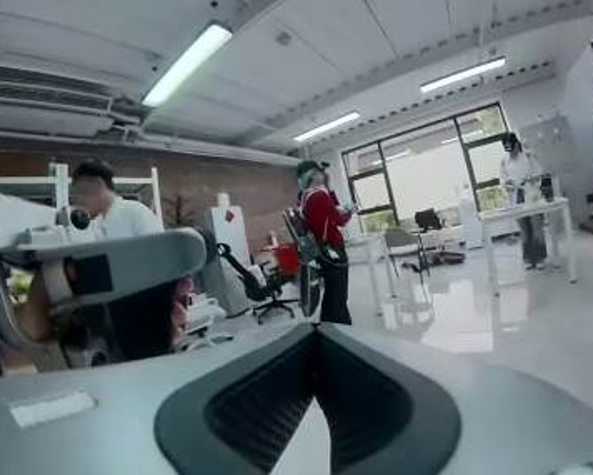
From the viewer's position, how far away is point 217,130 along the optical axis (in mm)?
3933

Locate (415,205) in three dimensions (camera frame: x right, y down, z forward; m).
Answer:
(2.466, -0.620, 4.846)

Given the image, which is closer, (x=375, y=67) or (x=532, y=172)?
(x=532, y=172)

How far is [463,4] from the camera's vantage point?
1.548 metres

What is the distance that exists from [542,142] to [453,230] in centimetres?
214.2

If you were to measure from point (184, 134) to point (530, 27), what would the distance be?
5106 millimetres

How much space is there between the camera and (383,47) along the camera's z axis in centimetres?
231.9

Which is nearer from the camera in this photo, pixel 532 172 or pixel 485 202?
pixel 532 172

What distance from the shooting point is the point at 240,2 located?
149.7 centimetres

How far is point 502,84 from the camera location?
3078 millimetres

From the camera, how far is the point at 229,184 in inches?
171.58

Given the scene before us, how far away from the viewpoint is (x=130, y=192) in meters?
2.927

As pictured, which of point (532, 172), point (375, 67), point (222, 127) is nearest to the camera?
point (532, 172)

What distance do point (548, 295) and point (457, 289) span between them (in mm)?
969

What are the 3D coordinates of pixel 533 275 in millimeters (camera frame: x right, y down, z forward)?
(2399, 477, 1962)

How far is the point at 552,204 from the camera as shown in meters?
1.502

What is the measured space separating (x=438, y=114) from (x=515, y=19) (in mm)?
2503

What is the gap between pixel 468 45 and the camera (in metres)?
2.068

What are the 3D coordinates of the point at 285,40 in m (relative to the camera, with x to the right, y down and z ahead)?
(-0.146, -1.933, 2.059)

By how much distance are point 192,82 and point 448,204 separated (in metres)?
4.830

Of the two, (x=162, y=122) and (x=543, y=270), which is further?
(x=162, y=122)

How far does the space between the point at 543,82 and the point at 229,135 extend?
5782mm

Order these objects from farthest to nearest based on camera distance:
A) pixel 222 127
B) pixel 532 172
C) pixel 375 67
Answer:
pixel 222 127
pixel 375 67
pixel 532 172
